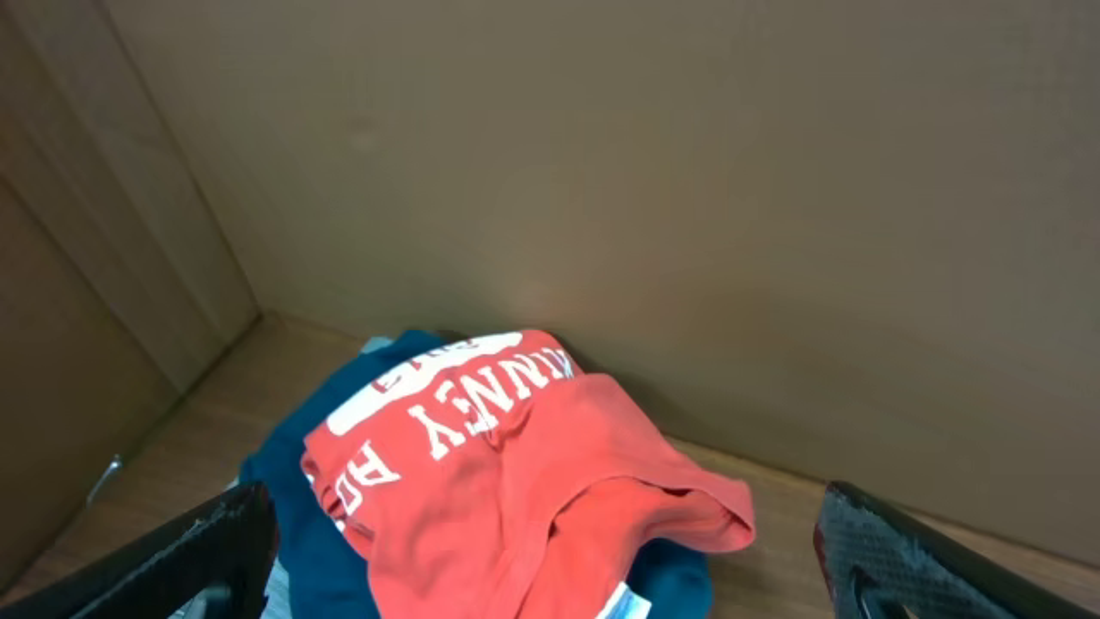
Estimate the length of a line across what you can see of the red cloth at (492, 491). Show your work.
Physical size: about 18.1 cm
Endpoints: (361, 553), (646, 421)
Size in the image = sqrt((646 - 361)^2 + (553 - 421)^2) = 314 px
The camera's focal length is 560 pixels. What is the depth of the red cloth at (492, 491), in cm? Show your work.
Depth = focal length * physical size / size in the image = 560 * 18.1 / 314 = 32.3 cm
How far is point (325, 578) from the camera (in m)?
0.31
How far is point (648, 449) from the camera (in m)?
0.32
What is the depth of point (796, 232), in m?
0.30
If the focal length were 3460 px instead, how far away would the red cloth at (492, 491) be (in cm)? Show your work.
Depth = focal length * physical size / size in the image = 3460 * 18.1 / 314 = 199.4 cm
